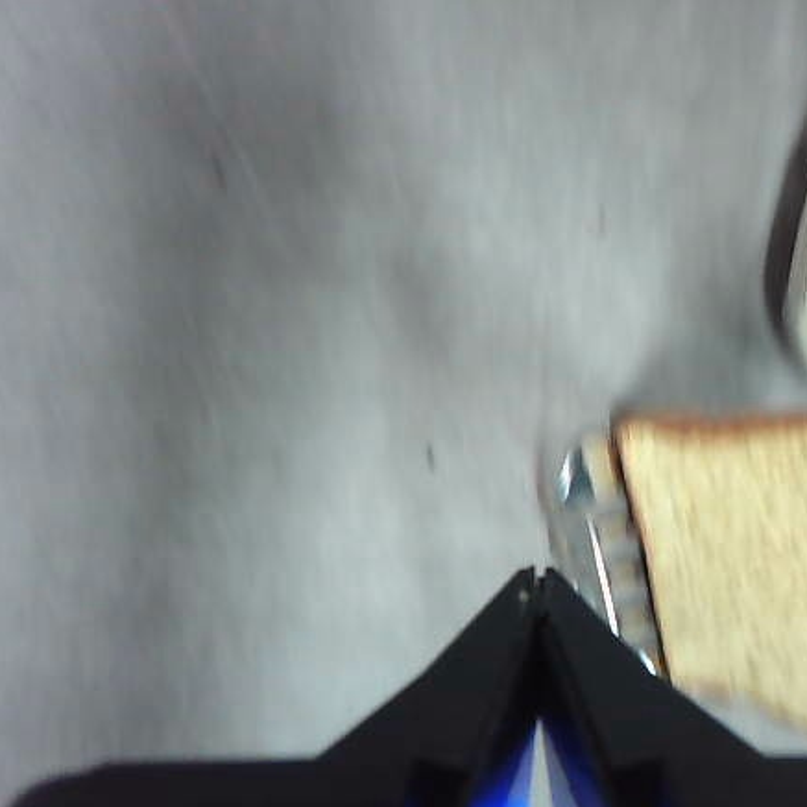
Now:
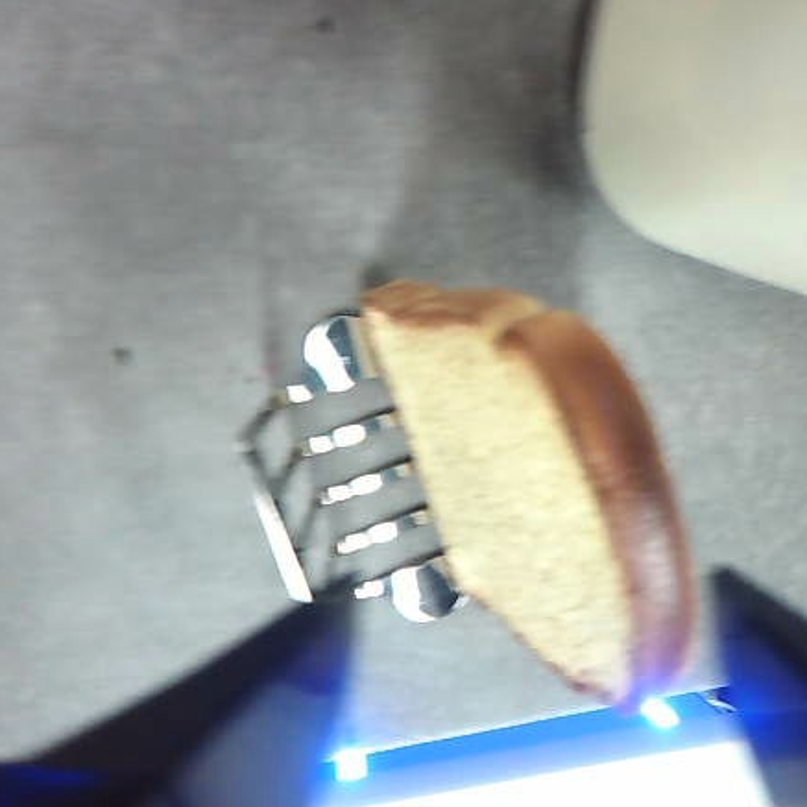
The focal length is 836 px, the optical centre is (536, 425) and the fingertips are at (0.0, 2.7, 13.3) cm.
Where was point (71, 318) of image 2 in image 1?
[399, 424]
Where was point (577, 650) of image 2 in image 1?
out of view
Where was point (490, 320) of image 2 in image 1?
out of view
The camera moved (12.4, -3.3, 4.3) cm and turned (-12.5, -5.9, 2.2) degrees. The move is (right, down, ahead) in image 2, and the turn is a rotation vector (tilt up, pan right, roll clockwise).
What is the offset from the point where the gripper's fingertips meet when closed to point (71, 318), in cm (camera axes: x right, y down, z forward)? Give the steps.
In image 1: (399, 424)
Lens distortion: small
With the camera's turn undone = (399, 424) rotated by (12.5, 5.9, -2.2) degrees = (481, 243)
Disparity in x = 481 − 71 = 410 px
Pixels from centre = 481 − 536 = -55 px
Depth = (focal length × move right − pixels from centre × move ahead) ÷ disparity = (836 × 12.4 − (-55) × 4.3) ÷ 410 = (10366.4 − (-236.5)) ÷ 410 = 10602.9 ÷ 410 = 25.9 cm
Right of the camera = (x − centre x) × depth ÷ focal length = (71 − 536) × 25.9 ÷ 836 = -14.4 cm
Down from the camera = (y − centre y) × depth ÷ focal length = (318 − 425) × 25.9 ÷ 836 = -3.3 cm
From the fingertips = (right, down, depth) − fingertips = (-14.4, -3.3, 25.9) − (0.0, 2.7, 13.3) = (-14.4, -6.0, 12.6) cm
Is that point where the fingertips would close? no
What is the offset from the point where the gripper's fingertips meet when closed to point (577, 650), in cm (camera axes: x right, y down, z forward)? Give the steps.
In image 1: out of view, so can't triangulate
Depth ≈ 21.3 cm
Right of the camera = (x − centre x) × depth ÷ focal length = (577 − 536) × 21.3 ÷ 836 = 1.0 cm
Down from the camera = (y − centre y) × depth ÷ focal length = (650 − 425) × 21.3 ÷ 836 = 5.7 cm
From the fingertips = (right, down, depth) − fingertips = (1.0, 5.7, 21.3) − (0.0, 2.7, 13.3) = (1.0, 3.0, 8.0) cm
Is that point where the fingertips would close? no
